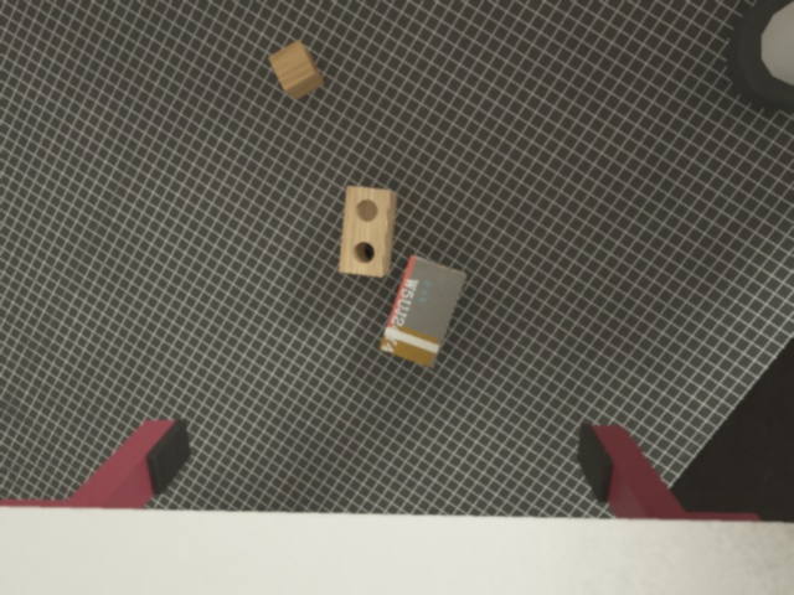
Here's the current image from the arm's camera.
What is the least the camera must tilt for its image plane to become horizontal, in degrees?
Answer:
roughly 10°
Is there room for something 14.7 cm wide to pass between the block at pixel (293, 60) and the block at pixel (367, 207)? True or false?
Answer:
false
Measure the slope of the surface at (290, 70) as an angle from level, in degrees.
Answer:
roughly 0°
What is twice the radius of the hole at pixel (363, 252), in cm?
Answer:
roughly 1.8 cm
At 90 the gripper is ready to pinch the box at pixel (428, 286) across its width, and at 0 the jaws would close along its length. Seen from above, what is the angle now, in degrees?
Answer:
roughly 71°
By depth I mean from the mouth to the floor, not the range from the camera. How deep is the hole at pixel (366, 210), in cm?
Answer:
roughly 1.3 cm
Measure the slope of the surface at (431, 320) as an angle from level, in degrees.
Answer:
roughly 0°
